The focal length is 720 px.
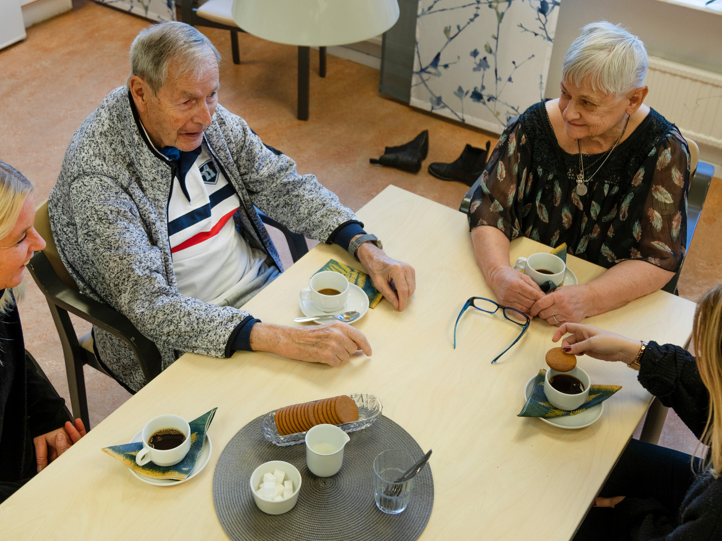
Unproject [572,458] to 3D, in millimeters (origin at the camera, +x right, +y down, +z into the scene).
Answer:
(405, 360, 1373)

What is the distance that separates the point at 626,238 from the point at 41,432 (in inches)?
61.4

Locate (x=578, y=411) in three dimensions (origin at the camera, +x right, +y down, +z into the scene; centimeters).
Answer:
(44, 28, 144)

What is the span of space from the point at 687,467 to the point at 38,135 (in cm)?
347

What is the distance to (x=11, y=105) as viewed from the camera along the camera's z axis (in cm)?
406

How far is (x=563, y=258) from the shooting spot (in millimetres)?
1802

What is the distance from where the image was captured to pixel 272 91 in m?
4.40

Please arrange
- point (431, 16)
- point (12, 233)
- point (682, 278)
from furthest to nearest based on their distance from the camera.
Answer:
point (431, 16) > point (682, 278) > point (12, 233)

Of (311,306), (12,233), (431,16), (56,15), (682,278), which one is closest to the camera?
(12,233)

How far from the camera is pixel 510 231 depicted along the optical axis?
192 cm

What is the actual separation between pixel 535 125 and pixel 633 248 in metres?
0.42

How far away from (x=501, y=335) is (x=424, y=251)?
35 centimetres

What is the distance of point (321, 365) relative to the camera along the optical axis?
1541 millimetres

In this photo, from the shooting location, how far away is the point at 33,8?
481cm

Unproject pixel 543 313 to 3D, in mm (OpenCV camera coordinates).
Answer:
(424, 101, 1673)

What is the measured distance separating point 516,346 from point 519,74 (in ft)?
8.40

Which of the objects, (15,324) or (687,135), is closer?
(15,324)

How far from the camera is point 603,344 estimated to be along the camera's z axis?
153 centimetres

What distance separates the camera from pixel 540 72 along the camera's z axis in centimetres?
373

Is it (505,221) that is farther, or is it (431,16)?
(431,16)

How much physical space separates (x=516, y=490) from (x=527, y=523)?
0.22 feet

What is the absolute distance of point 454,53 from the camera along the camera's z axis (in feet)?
13.1
